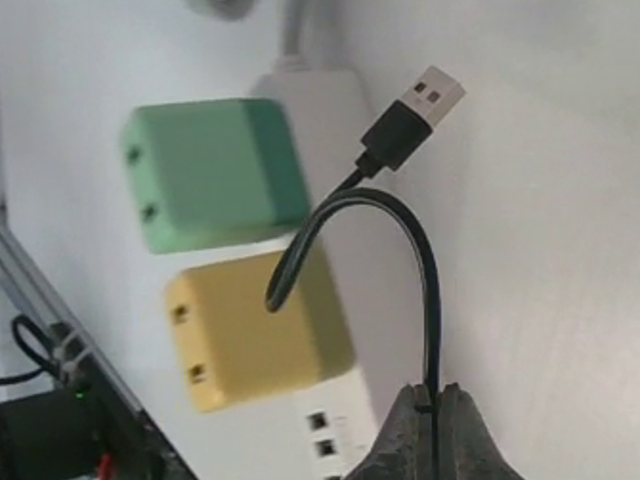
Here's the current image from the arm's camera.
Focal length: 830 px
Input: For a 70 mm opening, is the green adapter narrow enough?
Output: Yes
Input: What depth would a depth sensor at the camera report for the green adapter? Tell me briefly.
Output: 239 mm, roughly.
